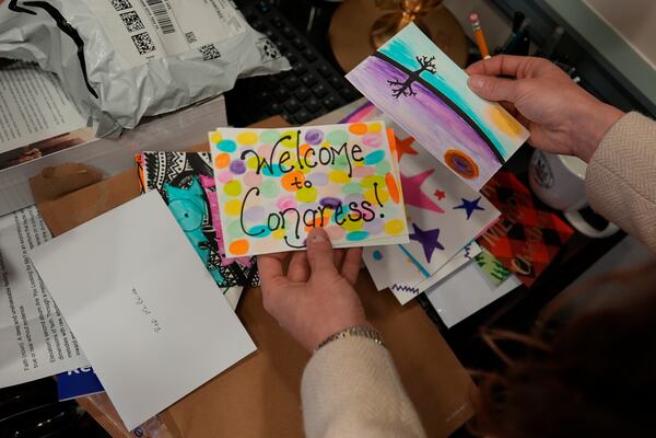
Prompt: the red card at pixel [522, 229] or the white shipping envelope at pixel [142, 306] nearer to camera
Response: The white shipping envelope.

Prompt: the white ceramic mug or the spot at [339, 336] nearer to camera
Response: The spot at [339, 336].

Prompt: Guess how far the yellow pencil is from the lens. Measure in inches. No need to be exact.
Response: Around 28 inches.

